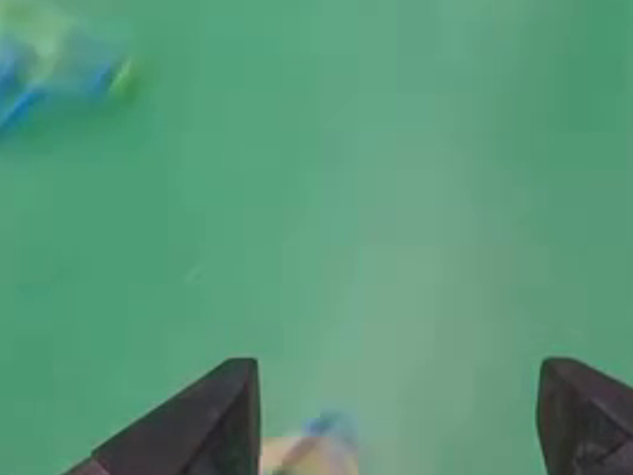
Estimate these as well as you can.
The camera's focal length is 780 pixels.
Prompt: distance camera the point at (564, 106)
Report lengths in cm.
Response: 24.0 cm

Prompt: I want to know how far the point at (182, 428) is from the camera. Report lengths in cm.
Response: 8.1 cm

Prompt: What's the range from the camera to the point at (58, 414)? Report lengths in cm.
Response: 22.6 cm

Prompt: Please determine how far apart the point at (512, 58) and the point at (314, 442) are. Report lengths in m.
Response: 0.138 m

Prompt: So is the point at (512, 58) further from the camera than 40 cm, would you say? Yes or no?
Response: no

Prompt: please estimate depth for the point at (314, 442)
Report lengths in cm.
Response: 20.6 cm

